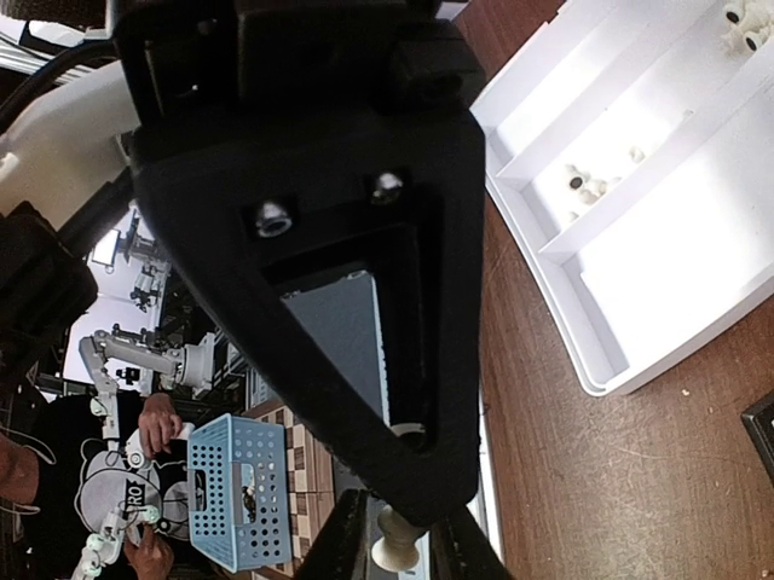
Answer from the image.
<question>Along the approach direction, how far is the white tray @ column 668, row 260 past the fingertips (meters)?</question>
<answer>0.14 m</answer>
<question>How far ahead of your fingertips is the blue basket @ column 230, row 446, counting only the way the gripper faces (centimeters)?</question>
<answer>28 cm</answer>
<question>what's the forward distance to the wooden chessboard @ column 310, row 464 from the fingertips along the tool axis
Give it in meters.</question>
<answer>0.27 m</answer>
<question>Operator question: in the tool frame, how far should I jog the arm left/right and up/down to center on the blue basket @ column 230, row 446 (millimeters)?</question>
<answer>left 205 mm, down 279 mm</answer>
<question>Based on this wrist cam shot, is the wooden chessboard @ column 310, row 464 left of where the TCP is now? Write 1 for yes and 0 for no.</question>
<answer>1</answer>
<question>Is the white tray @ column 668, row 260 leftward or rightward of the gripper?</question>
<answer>right</answer>
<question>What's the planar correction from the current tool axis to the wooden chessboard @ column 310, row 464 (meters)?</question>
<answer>left 0.10 m, down 0.29 m</answer>
